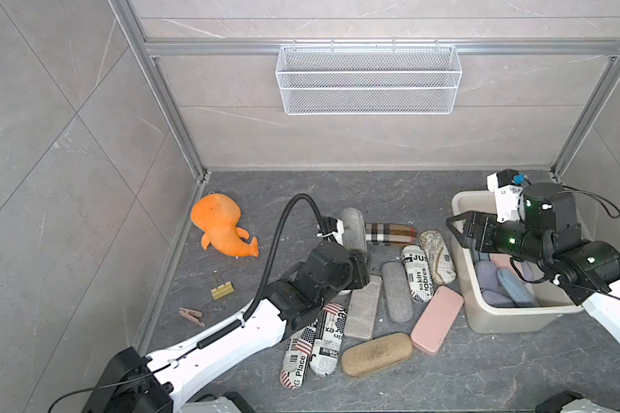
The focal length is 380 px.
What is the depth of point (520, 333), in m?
0.890
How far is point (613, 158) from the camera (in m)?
1.025
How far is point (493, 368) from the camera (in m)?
0.844
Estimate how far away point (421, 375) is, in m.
0.834
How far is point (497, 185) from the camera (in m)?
0.660
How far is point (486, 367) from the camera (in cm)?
84.5
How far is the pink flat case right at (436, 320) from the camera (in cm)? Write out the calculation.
Physical span ≈ 17.4 cm
Edges: (420, 352), (451, 289)
Apparent span = sqrt((451 - 420)^2 + (352 - 289)^2) = 70 px
Distance from the camera = focal length * physical span / apparent span = 380 * 17.4 / 70 = 94.5 cm
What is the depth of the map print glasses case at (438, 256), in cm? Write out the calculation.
Physical span ≈ 15.8 cm
Edges: (429, 229), (448, 283)
Apparent span = sqrt((448 - 429)^2 + (283 - 229)^2) = 57 px
Distance from the camera = focal length * physical span / apparent span = 380 * 15.8 / 57 = 105.3 cm
